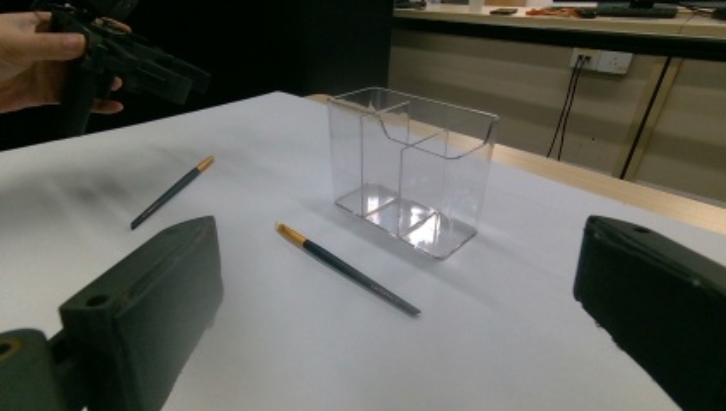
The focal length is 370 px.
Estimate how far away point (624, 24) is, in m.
1.092
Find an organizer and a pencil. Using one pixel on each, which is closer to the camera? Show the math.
Organizer: at (422, 192), depth ~ 26.8 cm
Pencil: at (293, 235), depth ~ 30.5 cm
Compare the depths: 26.8 < 30.5
Answer: organizer
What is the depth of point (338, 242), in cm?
30.7
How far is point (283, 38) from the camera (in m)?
1.077
